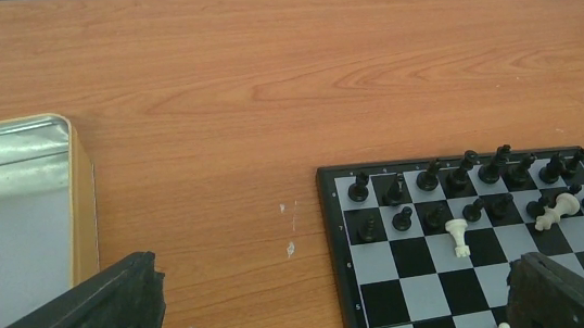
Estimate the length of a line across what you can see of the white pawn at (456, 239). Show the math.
Real span ≈ 2.9 cm
Endpoints: (455, 219), (458, 256)
Span in pixels = √((458 - 455)² + (256 - 219)²) = 37 px
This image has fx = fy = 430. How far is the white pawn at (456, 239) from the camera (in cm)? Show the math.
Distance from the camera = focal length × real span / span in pixels = 430 × 2.9 / 37 = 33.7 cm
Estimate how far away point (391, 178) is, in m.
0.386
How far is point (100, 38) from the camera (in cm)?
48.4
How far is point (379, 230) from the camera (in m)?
0.350
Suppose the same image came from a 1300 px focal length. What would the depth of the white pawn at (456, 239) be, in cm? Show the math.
Distance from the camera = focal length × real span / span in pixels = 1300 × 2.9 / 37 = 101.9 cm
